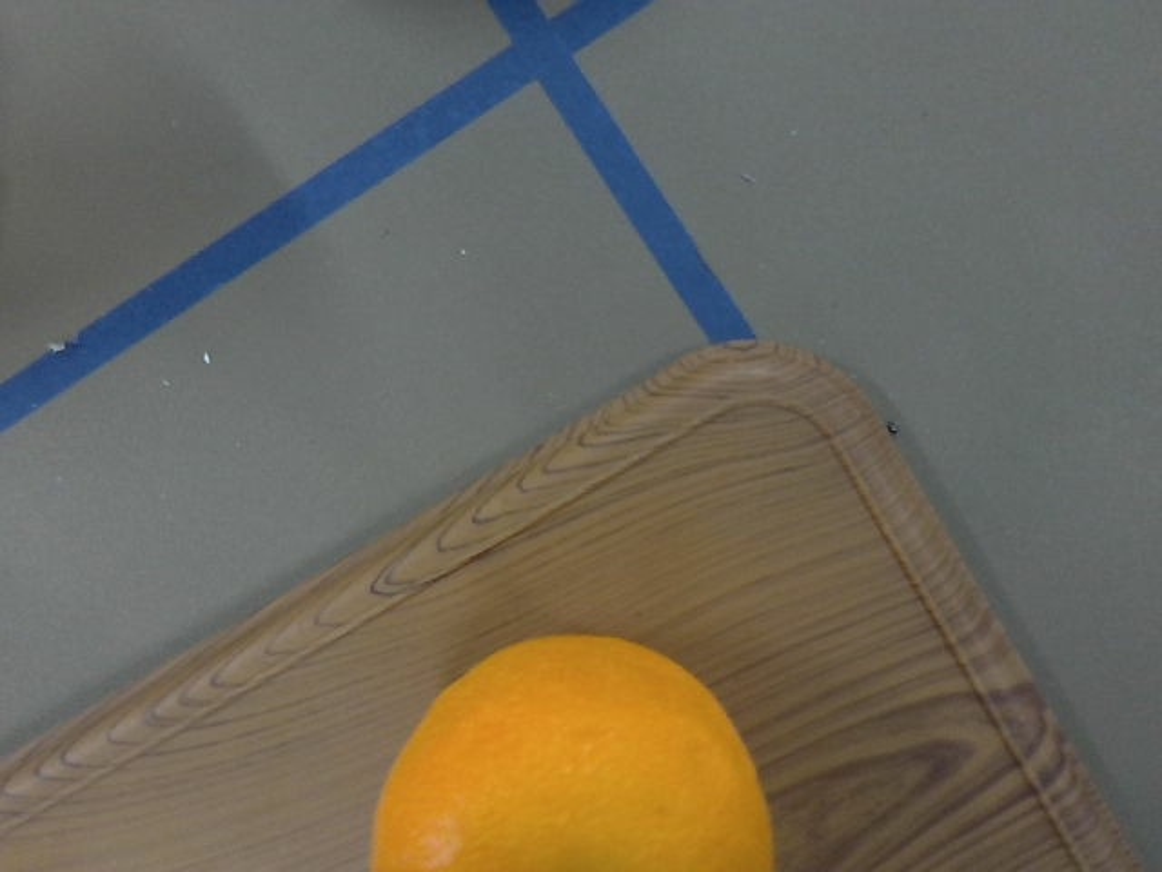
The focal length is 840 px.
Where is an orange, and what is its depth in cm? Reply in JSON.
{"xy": [578, 754], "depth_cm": 14.3}
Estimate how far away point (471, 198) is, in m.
0.20
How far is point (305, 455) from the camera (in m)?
0.20
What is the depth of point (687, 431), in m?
0.19
